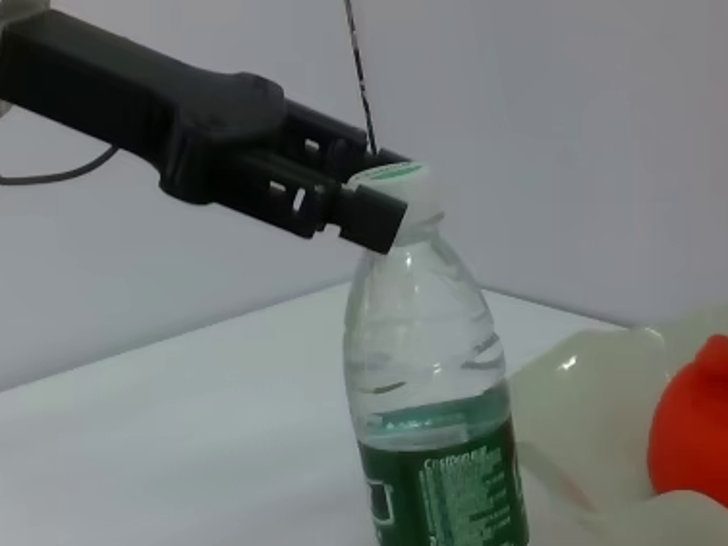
Who's closer to the camera, the spot at 672,49 or the spot at 72,39? Tell me briefly.
The spot at 72,39, it seems.

Would you say the spot at 392,504 sits under 0.66 m away from the camera? Reply YES or NO.
YES.

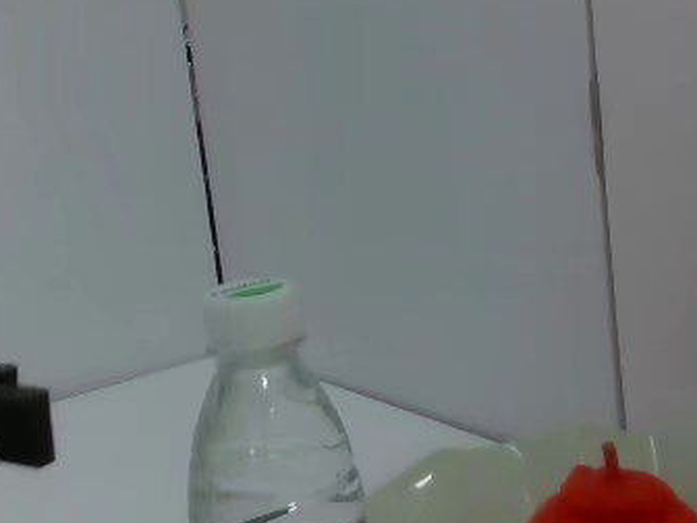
Who's closer to the camera, the spot at 125,154 or the spot at 459,391? Tell me briefly.
The spot at 459,391, it seems.

Would you say the spot at 142,387 sits under 0.4 m away from the camera? Reply YES or NO.
NO.

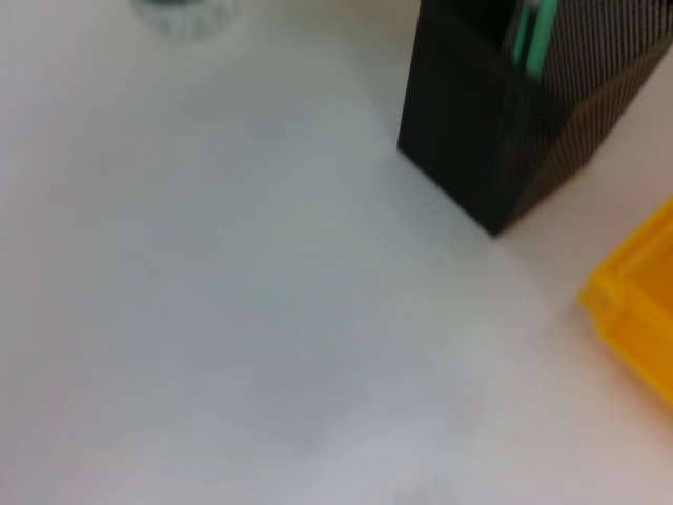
Would you say the spot at 125,215 sits under 0.64 m away from the camera? Reply YES or NO.
YES.

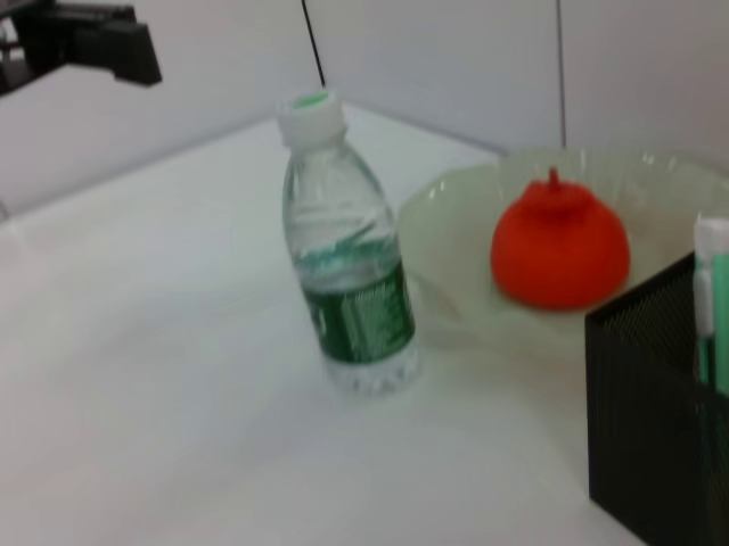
Would you say the spot at 33,132 sits under 0.4 m away from the camera? Reply YES or NO.
NO.

